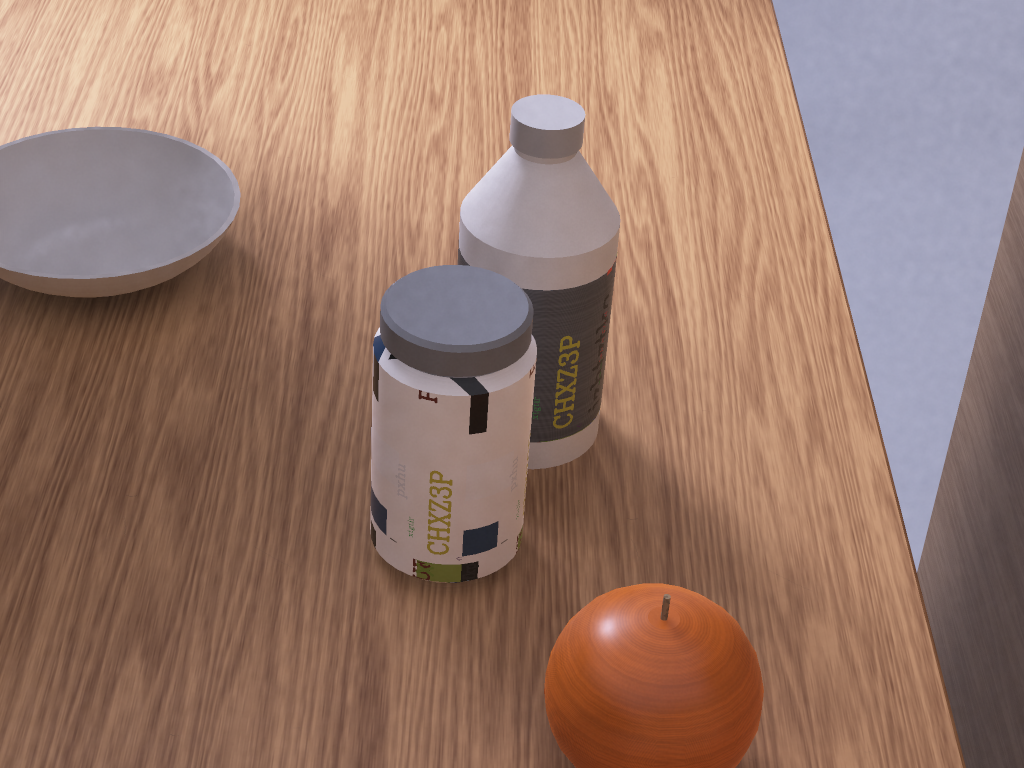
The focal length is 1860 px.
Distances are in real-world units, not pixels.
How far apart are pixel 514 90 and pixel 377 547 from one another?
42.4 cm

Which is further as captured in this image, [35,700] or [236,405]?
[236,405]

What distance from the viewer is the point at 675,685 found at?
628 mm

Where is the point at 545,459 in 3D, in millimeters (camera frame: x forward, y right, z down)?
(817, 15, 33)

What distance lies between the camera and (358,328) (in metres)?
0.898

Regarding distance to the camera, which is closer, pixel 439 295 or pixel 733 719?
pixel 733 719

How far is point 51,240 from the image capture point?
0.938 metres

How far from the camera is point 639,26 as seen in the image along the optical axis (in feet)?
3.884

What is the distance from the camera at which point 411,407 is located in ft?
2.301

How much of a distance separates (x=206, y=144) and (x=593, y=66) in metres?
0.249

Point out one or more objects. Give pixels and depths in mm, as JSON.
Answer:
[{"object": "jar", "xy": [451, 422], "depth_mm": 701}, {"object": "bowl", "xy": [108, 209], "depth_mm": 964}]

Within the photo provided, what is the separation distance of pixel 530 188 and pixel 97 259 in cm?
27.6

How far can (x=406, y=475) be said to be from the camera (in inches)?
28.43

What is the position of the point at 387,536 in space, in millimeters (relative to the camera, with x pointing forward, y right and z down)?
(748, -50, 61)

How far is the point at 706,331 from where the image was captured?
0.913 metres

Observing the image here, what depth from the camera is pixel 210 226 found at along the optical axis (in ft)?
3.070

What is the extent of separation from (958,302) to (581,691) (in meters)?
1.944

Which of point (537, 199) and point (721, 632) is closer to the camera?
point (721, 632)
